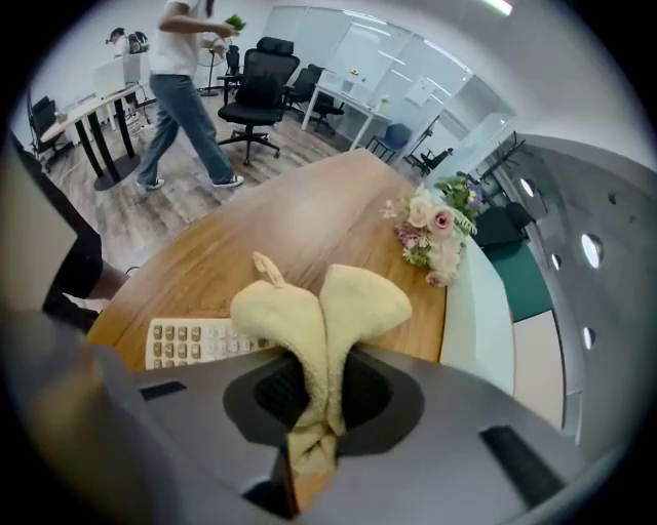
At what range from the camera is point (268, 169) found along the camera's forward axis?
1323 mm

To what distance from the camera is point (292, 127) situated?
1.92m

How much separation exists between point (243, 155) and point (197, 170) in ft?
1.63

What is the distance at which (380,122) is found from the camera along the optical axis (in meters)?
2.09

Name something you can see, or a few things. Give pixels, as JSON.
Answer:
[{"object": "worktop", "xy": [308, 220]}, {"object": "cloth", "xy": [327, 303]}, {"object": "calculator", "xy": [192, 344]}]

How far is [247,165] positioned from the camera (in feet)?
4.12

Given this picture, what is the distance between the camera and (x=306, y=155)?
166.6cm

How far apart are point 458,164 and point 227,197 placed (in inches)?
145.64

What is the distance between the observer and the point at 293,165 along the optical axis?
1.48 metres

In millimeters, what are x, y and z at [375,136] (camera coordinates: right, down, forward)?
(776, -2142, 2181)

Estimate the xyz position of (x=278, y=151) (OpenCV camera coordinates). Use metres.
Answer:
(-0.564, -1.220, 1.454)

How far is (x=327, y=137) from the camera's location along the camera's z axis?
215.4 centimetres

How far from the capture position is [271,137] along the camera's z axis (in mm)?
1602
